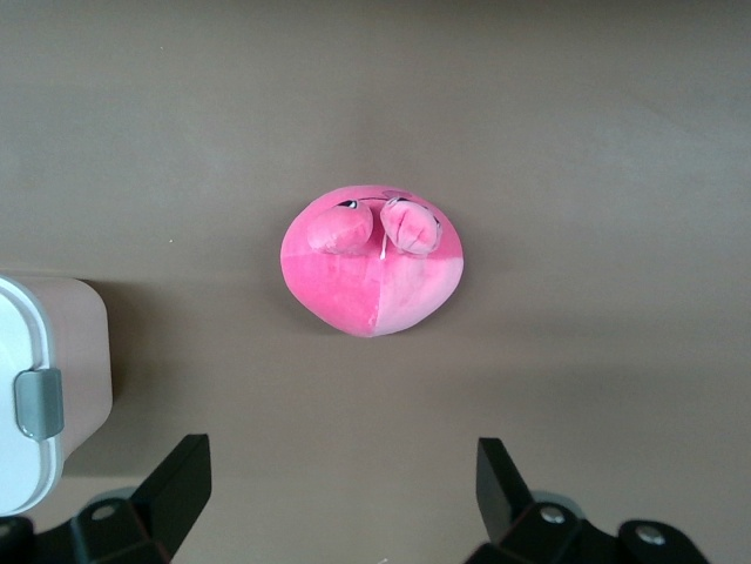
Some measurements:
how much do we shift the wrist sideways to center the fingers on the toy at pixel column 373, row 259
Tell me briefly. -> 0.9cm to the right to line up with the toy at pixel column 373, row 259.
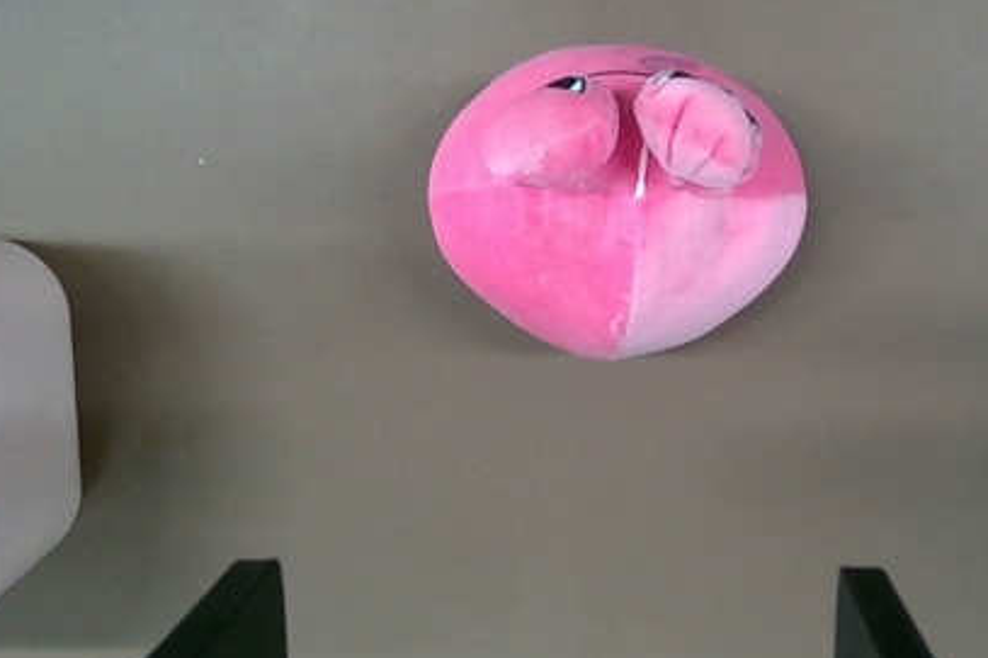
how much do we shift the wrist sideways to center the fingers on the toy at pixel column 617, row 185
Tell me briefly. -> 0.7cm to the right to line up with the toy at pixel column 617, row 185.
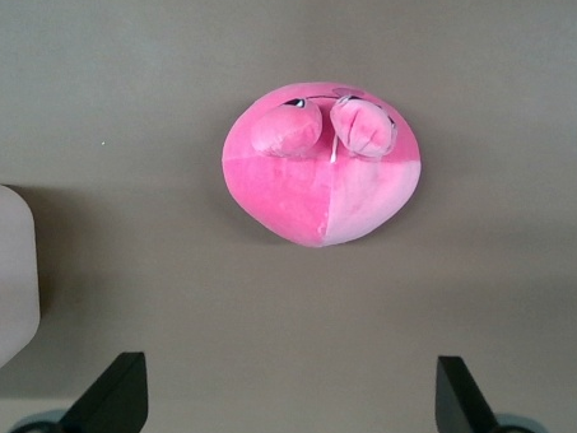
how much do we shift the wrist sideways to center the fingers on the toy at pixel column 321, row 156
Tell me briefly. -> 0.7cm to the right to line up with the toy at pixel column 321, row 156.
